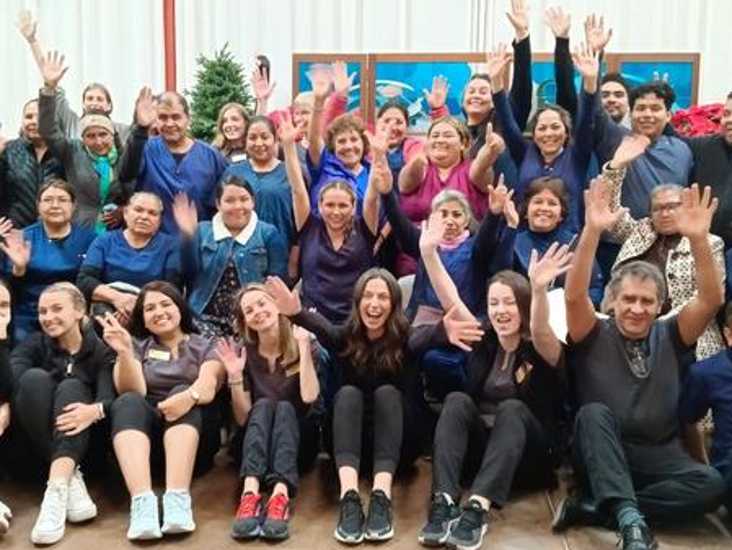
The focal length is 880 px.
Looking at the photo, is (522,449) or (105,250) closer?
(522,449)

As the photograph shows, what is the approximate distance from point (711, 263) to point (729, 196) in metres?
1.06

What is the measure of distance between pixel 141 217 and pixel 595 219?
1.85 m

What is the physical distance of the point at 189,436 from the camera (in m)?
2.99

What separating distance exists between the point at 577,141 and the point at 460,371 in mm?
1100

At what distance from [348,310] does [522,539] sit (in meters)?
1.21

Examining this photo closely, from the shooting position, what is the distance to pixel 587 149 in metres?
3.71

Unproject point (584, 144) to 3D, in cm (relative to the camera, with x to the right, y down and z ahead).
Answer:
(91, -55, 370)

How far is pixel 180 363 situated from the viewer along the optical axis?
320 cm

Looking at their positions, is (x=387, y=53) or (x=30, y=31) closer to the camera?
(x=30, y=31)

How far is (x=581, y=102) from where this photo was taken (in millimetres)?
3658

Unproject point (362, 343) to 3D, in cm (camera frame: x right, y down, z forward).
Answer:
(-1, 25, 316)

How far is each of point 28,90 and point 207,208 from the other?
448 centimetres

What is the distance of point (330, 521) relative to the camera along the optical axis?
2954mm

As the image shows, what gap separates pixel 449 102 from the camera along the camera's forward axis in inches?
278

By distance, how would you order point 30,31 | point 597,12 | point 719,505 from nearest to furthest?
point 719,505
point 30,31
point 597,12

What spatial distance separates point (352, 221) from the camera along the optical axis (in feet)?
12.1

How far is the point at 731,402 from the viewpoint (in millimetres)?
2845

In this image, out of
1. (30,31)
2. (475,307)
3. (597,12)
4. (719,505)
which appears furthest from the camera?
(597,12)

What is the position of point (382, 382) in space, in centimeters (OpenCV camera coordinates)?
(6, 39, 317)

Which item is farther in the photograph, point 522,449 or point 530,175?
point 530,175

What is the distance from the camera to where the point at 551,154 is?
3.76 meters

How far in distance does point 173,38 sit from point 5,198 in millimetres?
3768
